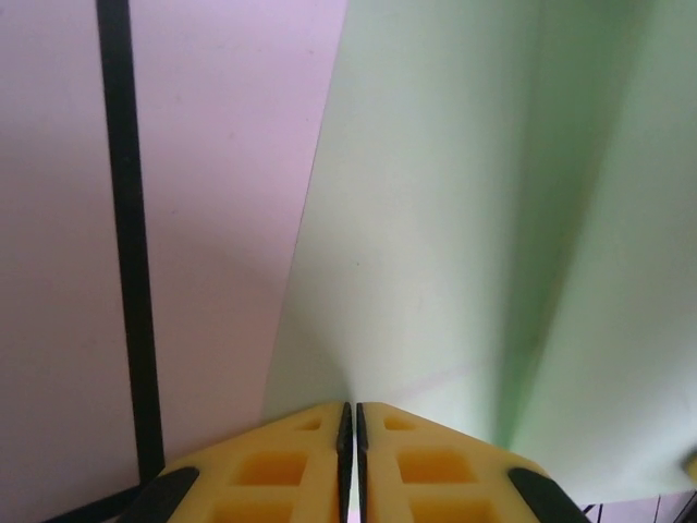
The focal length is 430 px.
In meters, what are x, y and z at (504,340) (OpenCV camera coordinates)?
(0.047, 0.023, 0.128)

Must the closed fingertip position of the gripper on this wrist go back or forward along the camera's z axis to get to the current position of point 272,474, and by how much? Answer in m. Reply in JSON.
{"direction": "back", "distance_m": 0.022}

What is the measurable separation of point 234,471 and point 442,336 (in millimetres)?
62

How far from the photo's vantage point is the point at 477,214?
108 millimetres

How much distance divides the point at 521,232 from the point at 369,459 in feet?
0.272

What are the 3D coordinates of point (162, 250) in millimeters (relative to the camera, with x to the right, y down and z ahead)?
(-28, -2, 65)

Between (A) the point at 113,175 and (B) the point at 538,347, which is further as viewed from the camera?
(B) the point at 538,347

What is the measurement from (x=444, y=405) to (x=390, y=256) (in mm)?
50

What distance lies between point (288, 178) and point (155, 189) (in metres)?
0.022

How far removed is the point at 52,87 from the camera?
53mm

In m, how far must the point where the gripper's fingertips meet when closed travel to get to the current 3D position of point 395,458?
0.028

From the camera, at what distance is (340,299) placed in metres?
0.087

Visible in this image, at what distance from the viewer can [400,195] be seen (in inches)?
3.59

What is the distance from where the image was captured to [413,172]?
9.2 cm

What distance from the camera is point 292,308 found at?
0.265 feet

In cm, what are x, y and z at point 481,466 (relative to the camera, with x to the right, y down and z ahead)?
(2.0, 3.0, 6.4)

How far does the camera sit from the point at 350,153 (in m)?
0.082

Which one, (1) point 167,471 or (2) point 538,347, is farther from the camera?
(2) point 538,347

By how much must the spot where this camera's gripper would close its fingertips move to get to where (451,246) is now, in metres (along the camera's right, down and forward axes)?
(0.024, -0.038, 0.010)

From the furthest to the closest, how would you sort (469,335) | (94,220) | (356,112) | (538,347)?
(538,347) > (469,335) > (356,112) > (94,220)

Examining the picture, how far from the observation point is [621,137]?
5.86 inches

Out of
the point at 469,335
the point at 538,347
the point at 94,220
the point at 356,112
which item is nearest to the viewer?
the point at 94,220

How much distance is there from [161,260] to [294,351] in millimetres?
31

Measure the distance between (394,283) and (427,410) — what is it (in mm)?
39

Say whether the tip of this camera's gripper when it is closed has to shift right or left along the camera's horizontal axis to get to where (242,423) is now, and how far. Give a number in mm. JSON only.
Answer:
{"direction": "left", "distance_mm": 21}

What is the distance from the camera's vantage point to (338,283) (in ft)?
0.282
